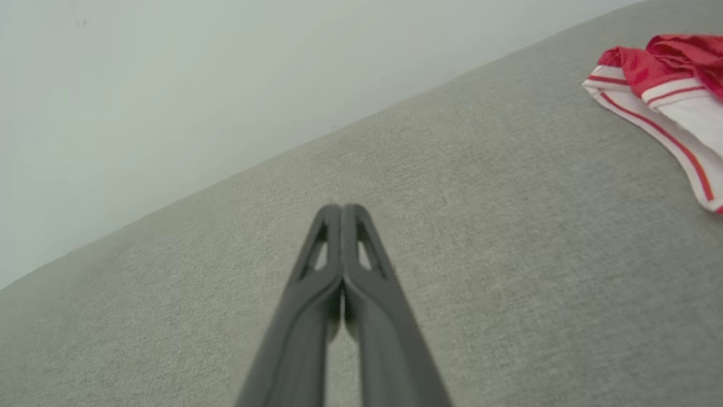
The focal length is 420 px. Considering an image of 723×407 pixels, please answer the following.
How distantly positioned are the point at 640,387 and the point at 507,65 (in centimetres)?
35.1

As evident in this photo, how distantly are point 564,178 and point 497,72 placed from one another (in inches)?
8.14

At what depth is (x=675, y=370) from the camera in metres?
0.17

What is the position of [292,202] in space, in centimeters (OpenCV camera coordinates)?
(-6.4, -0.2, 38.1)

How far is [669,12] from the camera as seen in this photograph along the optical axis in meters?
0.39

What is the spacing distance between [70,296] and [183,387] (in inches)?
11.02

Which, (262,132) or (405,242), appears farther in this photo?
(262,132)

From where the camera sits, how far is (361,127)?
1.542 feet

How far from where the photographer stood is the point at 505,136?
0.32 meters

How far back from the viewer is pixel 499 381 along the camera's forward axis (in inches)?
7.53

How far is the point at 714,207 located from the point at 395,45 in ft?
1.63

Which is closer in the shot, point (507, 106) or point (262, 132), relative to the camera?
point (507, 106)

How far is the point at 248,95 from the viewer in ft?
2.17

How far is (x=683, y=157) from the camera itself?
0.779 ft

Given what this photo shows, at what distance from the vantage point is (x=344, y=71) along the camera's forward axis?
2.104 ft

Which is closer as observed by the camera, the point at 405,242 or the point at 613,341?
the point at 613,341

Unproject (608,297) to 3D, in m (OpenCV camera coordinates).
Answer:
(0.115, 0.044, 0.200)

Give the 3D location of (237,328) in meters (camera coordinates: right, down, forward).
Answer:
(-0.085, 0.084, 0.279)

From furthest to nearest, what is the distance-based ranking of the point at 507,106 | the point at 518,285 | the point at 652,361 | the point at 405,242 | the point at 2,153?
1. the point at 2,153
2. the point at 507,106
3. the point at 405,242
4. the point at 518,285
5. the point at 652,361

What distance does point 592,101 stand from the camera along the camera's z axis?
1.034ft

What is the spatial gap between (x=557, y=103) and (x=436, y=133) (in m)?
0.10

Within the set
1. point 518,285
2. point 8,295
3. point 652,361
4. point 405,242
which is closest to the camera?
point 652,361

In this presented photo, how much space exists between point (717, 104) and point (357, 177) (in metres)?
0.24
